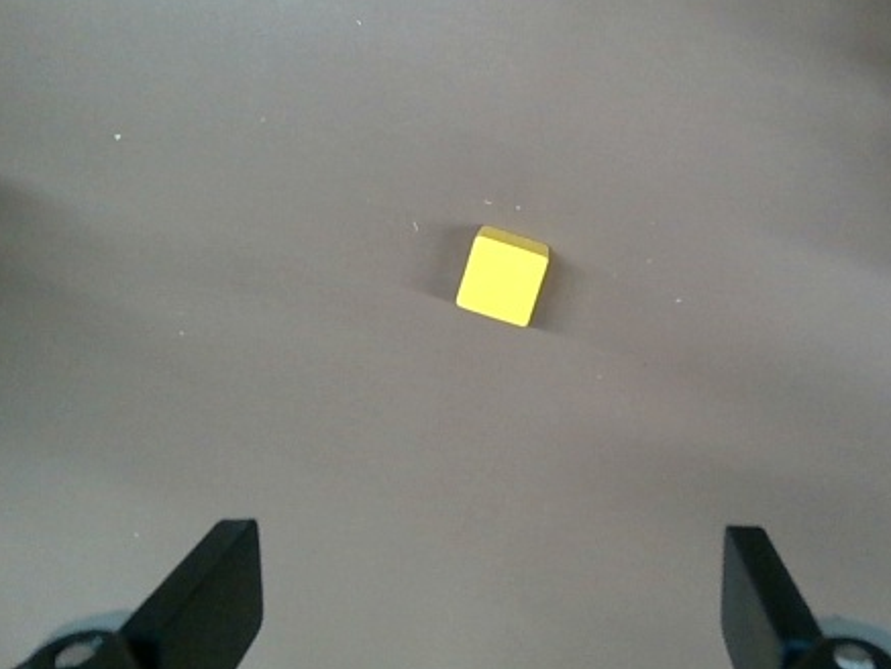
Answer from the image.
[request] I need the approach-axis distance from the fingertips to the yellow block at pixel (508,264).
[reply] ~35.2 centimetres.
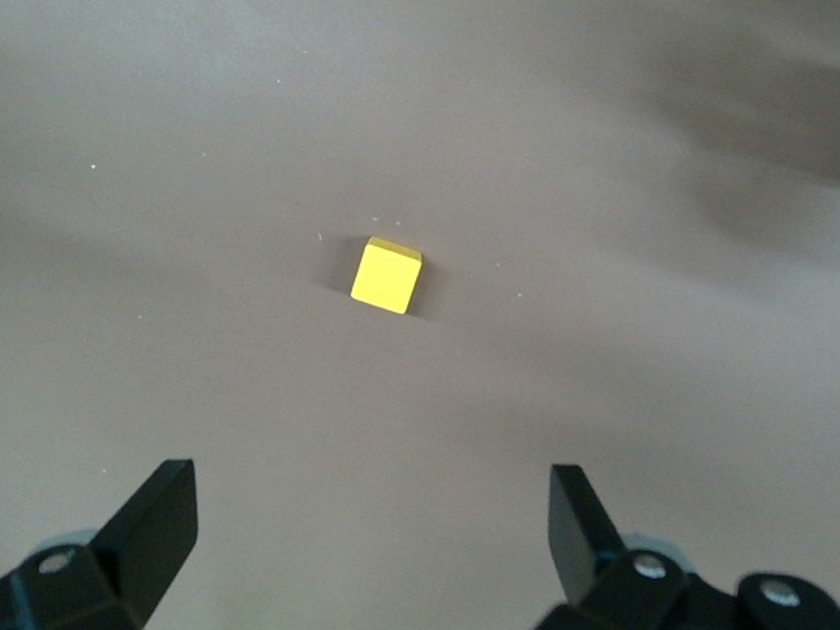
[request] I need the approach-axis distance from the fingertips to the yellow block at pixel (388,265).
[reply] ~35.1 centimetres.
